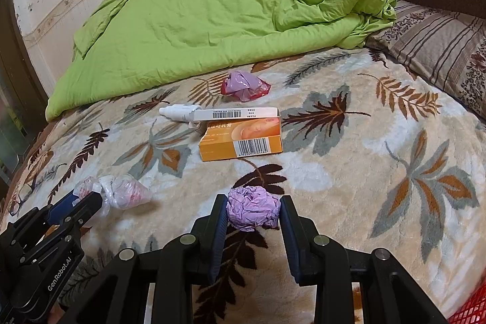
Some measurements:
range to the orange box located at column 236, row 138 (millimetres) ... 248
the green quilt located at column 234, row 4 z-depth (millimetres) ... 503
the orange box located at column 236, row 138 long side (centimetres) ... 10.2
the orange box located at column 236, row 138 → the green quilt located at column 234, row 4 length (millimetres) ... 488
